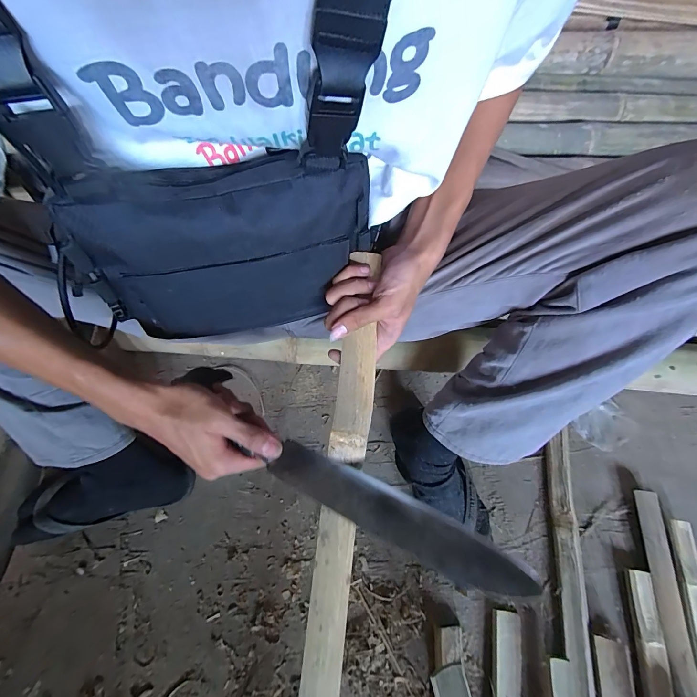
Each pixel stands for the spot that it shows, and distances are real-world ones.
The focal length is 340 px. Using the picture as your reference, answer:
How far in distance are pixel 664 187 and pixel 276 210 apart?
0.266 m

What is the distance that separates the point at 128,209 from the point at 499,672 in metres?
0.640

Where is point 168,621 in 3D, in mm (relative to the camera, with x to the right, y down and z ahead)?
(-245, 372, 460)

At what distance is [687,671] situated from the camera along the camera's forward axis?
418 mm

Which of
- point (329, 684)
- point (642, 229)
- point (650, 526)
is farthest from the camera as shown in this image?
point (650, 526)

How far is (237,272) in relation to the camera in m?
0.286

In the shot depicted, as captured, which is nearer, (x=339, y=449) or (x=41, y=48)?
(x=41, y=48)

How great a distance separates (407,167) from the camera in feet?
0.903

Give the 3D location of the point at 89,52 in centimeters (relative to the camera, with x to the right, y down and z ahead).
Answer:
(-13.5, -15.4, 17.6)

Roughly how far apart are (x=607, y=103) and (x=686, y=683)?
1029mm

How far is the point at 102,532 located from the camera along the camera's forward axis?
0.506 m

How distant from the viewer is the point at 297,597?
18.58 inches

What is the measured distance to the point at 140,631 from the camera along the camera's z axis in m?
0.455

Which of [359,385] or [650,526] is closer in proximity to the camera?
[359,385]

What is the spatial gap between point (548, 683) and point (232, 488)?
484mm

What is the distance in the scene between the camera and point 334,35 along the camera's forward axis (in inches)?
6.78

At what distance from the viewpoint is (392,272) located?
297 mm

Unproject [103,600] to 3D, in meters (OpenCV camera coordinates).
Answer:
(-0.345, 0.354, 0.475)

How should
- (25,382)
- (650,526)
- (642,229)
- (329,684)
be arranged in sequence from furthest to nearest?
(650,526) > (25,382) > (329,684) > (642,229)

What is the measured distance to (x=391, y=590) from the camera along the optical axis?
47.4cm

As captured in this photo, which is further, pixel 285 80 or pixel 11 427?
pixel 11 427

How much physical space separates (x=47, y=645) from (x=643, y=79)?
5.087 ft

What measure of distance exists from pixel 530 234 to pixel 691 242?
0.319ft
